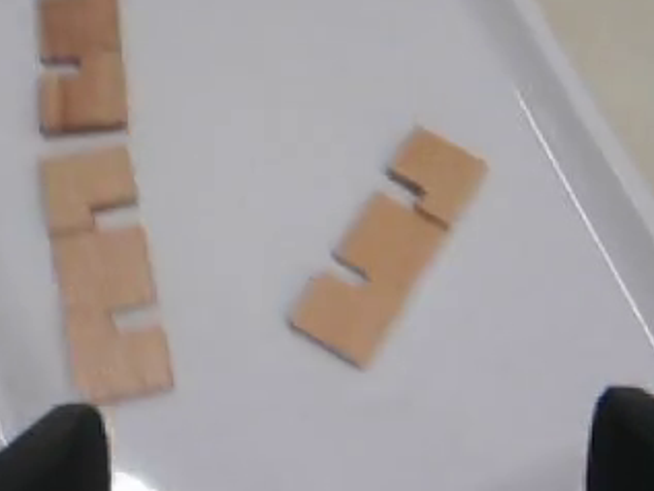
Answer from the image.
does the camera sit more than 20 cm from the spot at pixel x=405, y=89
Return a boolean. true
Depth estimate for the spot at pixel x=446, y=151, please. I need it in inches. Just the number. 12.2
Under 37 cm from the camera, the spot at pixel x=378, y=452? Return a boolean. true
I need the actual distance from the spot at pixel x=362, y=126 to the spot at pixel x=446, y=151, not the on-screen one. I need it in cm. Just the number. 2.7
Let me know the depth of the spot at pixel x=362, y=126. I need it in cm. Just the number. 31.4
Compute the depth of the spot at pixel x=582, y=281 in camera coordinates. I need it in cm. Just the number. 30.3
